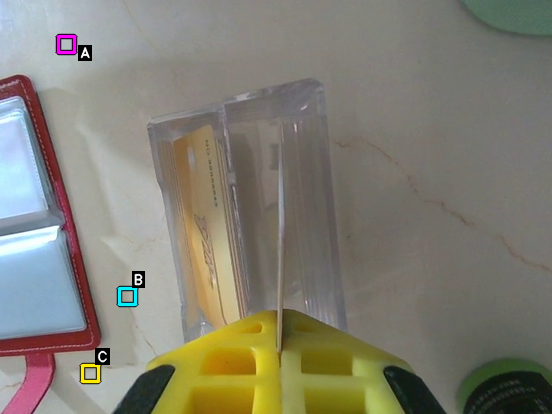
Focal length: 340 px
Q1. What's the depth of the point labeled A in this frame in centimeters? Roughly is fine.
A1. Approx. 18 centimetres

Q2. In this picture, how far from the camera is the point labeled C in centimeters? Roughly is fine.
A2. Approx. 21 centimetres

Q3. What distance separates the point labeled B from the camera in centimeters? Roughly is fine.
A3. Approx. 19 centimetres

